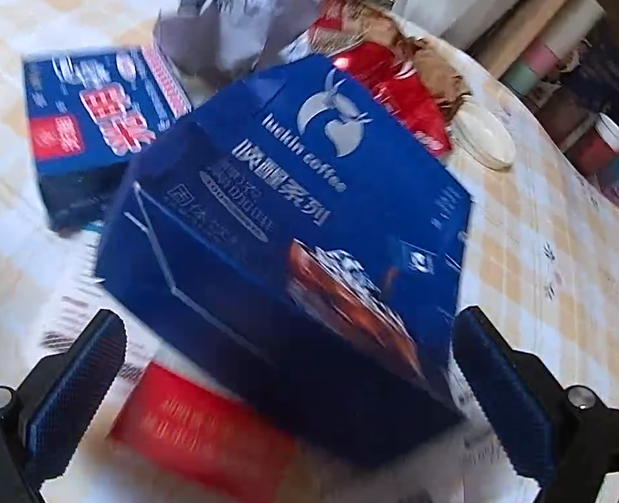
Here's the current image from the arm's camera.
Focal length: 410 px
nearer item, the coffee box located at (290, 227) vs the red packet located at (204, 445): red packet
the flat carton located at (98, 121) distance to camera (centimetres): 15.2
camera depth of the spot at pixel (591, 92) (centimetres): 64.6
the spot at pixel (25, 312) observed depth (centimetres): 14.3
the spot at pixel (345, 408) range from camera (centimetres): 11.4
